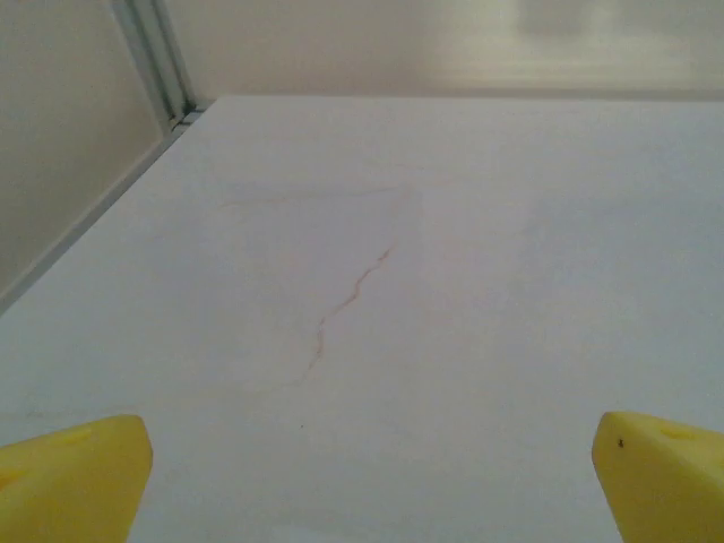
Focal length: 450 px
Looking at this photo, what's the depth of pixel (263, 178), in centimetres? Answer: 34.9 centimetres.
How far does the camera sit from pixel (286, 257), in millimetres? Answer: 277 millimetres.
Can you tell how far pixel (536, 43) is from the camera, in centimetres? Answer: 40.0 centimetres.
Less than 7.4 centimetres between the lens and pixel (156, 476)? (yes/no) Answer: No.
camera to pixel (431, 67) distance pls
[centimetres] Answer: 43.0 centimetres.
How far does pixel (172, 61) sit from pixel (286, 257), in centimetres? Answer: 32.7 centimetres.
